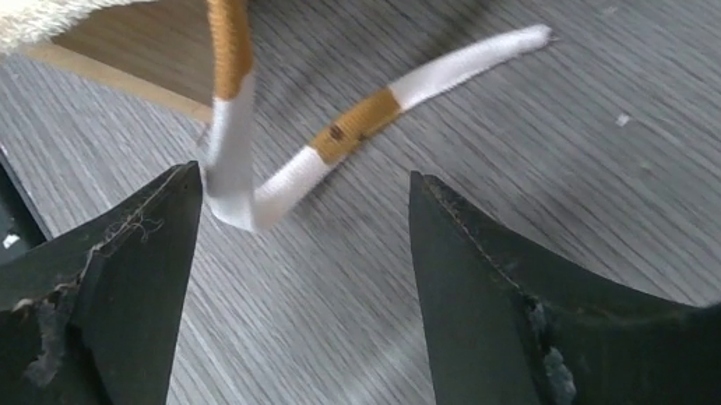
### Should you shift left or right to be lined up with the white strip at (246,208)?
Left.

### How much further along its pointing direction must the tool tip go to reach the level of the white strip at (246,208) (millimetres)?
13 millimetres.

